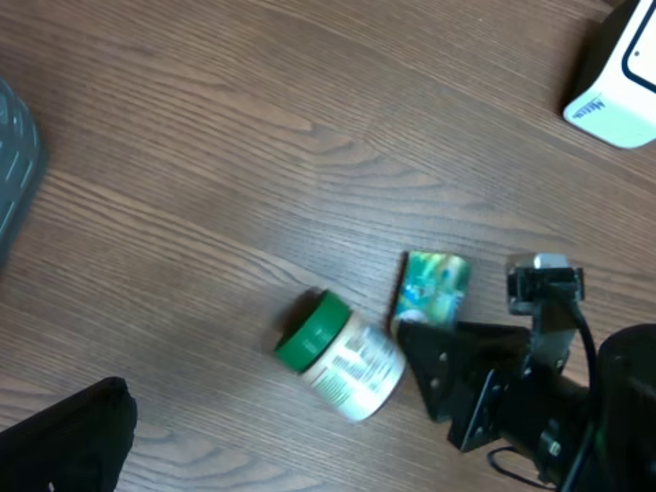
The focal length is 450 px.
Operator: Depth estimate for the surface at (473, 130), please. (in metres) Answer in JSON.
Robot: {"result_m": 0.419}
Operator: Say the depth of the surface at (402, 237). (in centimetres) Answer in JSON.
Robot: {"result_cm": 40.1}
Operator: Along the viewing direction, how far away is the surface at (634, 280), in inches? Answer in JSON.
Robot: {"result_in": 16.9}
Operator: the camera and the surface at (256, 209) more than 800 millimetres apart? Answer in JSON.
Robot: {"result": false}
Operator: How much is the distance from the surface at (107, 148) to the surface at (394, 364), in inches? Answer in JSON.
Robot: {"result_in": 11.4}
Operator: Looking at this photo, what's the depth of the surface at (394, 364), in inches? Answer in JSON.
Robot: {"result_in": 12.9}
